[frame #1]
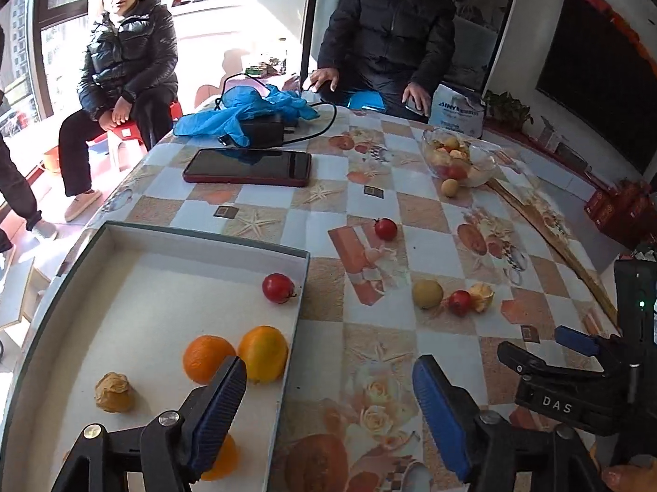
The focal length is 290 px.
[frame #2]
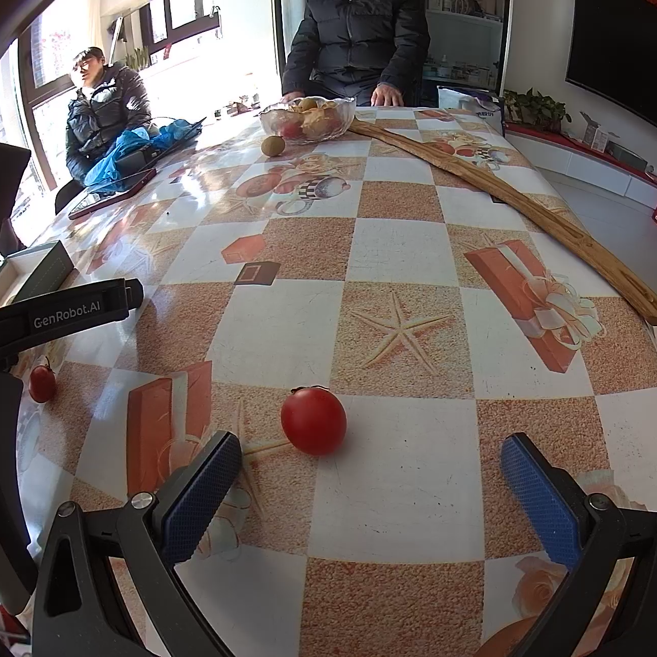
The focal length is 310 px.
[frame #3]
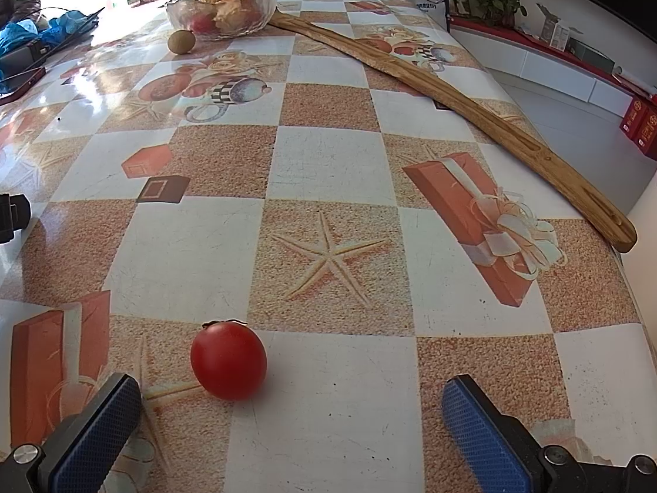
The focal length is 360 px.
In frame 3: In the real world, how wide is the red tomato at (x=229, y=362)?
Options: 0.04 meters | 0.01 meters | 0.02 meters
0.02 meters

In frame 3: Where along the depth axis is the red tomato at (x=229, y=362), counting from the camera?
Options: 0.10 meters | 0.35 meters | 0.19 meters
0.10 meters

